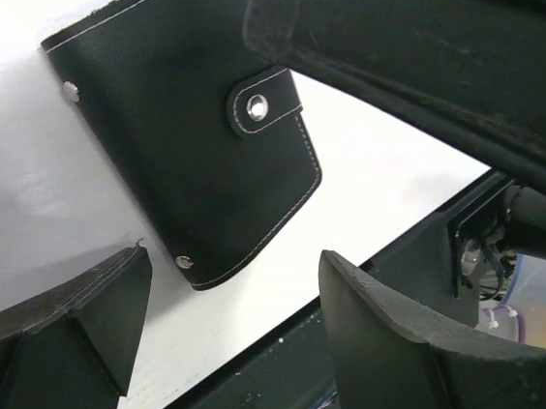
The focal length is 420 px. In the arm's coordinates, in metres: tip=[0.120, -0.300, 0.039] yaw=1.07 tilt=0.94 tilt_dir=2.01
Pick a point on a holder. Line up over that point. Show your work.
Holder: at (183, 137)
Spot straight below the gripper: (209, 247)
Error right in the image ≈ -0.011 m
Error up in the image ≈ 0.041 m
Image right, in the arm's axes = (cos(yaw), sin(yaw)) = (cos(1.07), sin(1.07)) = (0.480, 0.877)
Image up, in the arm's axes = (-sin(yaw), cos(yaw)) = (-0.877, 0.480)
Move = error right × image right + error up × image up = -0.011 × (0.480, 0.877) + 0.041 × (-0.877, 0.480) = (-0.041, 0.010) m
Target = tip + move = (0.120, -0.300) + (-0.041, 0.010) = (0.079, -0.290) m
Distance to move = √((-0.041)² + 0.010²) = 0.042 m
Lined up already (within 0.02 m)? 0.042 ≥ 0.02, so no
